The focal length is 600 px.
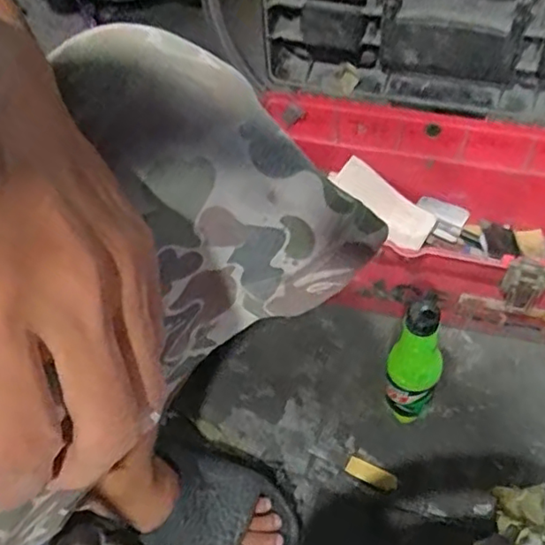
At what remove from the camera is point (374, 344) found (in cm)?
72.1

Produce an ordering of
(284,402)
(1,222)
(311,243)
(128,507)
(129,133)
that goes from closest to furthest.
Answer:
(1,222), (129,133), (311,243), (128,507), (284,402)

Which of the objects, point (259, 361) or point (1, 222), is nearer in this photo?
point (1, 222)

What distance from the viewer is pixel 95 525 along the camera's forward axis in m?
0.594

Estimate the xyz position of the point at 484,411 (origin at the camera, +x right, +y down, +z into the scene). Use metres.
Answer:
(0.246, 0.161, 0.666)

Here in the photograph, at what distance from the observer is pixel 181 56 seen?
0.264 m

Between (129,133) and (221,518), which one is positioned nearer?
(129,133)

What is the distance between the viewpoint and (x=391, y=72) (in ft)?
2.451

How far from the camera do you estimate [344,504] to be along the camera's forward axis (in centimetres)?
62.6

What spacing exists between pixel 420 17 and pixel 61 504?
0.618m

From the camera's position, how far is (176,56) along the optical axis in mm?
264

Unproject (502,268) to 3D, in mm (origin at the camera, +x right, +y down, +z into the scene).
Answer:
(231, -4, 585)

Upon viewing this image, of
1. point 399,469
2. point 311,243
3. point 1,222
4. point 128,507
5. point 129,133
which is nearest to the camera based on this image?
point 1,222

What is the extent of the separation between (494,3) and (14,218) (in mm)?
627

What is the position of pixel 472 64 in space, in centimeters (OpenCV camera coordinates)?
(23.4, -24.2, 70.6)

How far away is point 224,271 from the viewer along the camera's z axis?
0.293 metres

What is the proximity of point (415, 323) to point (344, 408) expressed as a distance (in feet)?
0.664

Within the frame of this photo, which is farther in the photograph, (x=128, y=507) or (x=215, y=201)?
(x=128, y=507)

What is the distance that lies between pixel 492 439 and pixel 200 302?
0.474 metres

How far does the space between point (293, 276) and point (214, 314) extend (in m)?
0.062

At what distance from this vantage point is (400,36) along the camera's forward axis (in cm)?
70.7

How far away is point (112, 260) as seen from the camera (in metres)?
0.189

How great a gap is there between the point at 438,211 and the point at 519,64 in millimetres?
206
